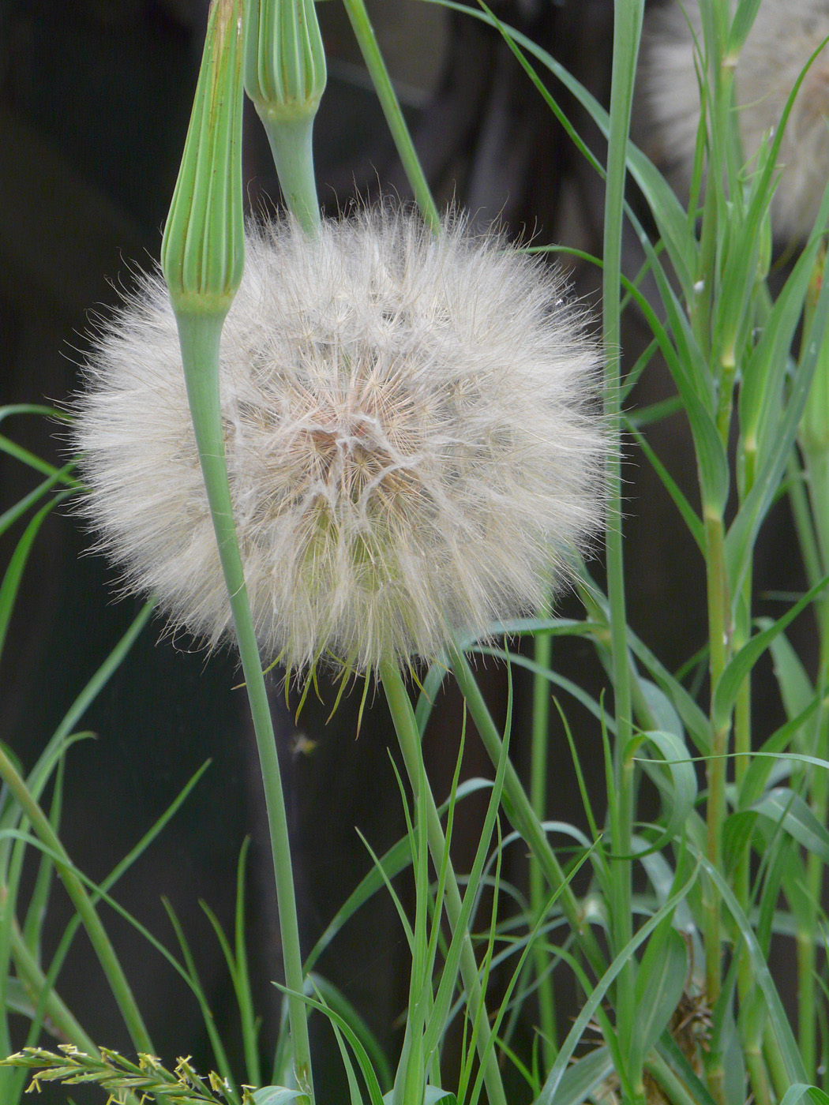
Operator: So how far away from us is the green stem at (716, 738) in this picture?
Robot: 244 millimetres.
Operator: Report the depth value at the broad grass leaf at (760, 977).
Robot: 222 millimetres.
Operator: Before the grasp: does the fluffy seedhead sphere at (357, 440) fit within a 45 millimetres grip aperture? Yes or no?
Robot: No.
